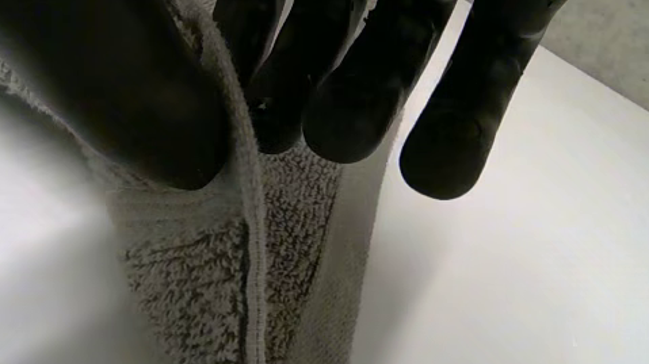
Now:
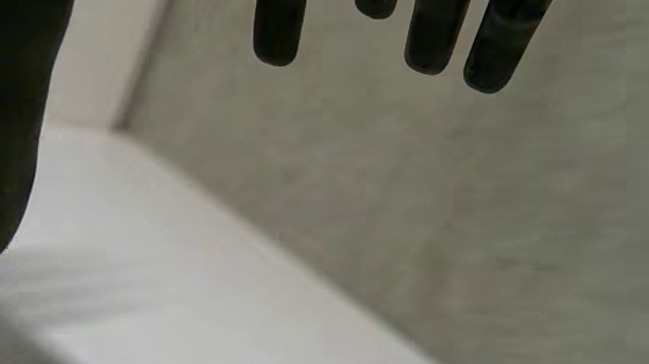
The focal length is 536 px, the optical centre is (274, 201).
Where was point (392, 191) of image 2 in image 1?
out of view
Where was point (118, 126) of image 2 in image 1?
out of view
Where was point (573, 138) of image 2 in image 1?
out of view
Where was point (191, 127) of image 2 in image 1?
out of view
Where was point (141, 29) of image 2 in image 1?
out of view
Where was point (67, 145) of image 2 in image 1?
out of view
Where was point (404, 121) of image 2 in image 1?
out of view
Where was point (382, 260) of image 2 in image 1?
out of view
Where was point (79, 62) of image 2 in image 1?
out of view
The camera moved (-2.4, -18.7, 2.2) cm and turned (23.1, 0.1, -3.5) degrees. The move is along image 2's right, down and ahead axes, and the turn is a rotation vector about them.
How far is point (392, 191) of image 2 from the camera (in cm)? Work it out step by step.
In image 1: out of view, so can't triangulate
Depth by eye ≈ 67.7 cm
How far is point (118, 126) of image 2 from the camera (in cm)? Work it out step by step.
In image 1: out of view, so can't triangulate
Depth by eye ≈ 94.2 cm
